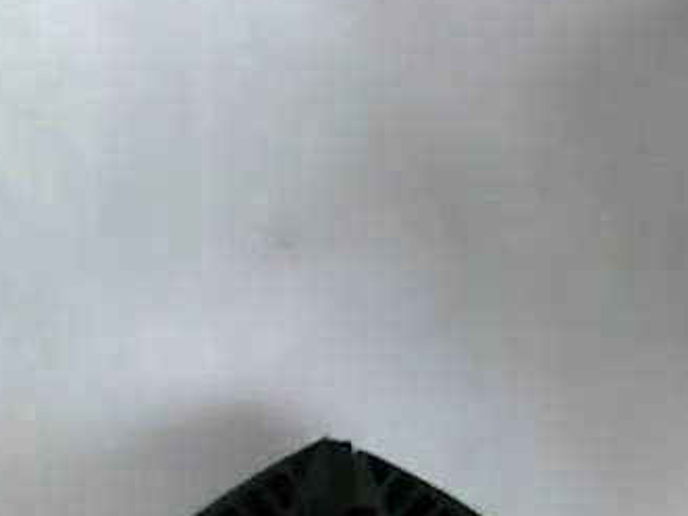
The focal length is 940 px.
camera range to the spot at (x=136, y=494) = 6.6 in
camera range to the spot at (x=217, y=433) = 6.6 in
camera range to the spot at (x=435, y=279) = 6.7 in
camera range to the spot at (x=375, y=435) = 6.5 in
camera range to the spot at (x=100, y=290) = 7.0 in
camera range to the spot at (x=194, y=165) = 7.1 in
